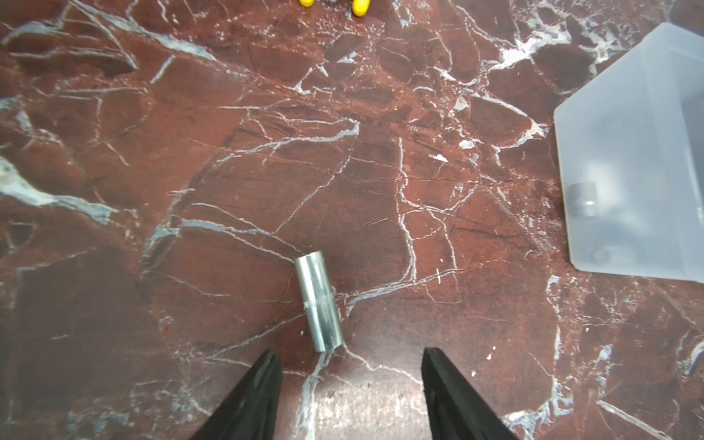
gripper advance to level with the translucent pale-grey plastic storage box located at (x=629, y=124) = 106 millimetres
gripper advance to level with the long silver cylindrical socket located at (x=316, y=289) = 39 millimetres
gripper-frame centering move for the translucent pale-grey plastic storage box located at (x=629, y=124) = right: 181 millimetres; up: 67 millimetres
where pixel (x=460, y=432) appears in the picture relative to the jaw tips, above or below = below
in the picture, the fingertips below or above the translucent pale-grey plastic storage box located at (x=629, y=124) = below
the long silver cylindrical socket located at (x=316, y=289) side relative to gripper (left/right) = left
